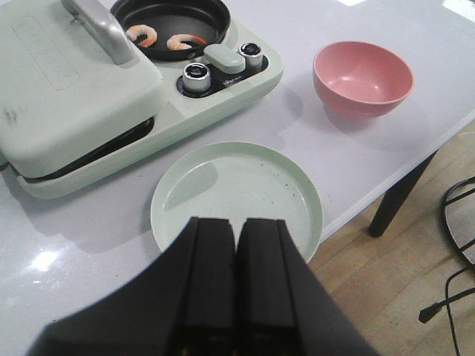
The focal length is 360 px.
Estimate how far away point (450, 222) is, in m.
1.340
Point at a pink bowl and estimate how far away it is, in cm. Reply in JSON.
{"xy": [361, 81], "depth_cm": 55.0}
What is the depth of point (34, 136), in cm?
32.8
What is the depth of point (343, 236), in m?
1.286
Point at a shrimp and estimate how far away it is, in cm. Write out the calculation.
Pixel: (175, 42)
Edge pixels: (167, 41), (206, 41)
Span in the image = 206 - 167 = 39 px
Real span ≈ 5.3 cm
Depth = focal length × real span / span in the image = 360 × 5.3 / 39 = 48.9 cm
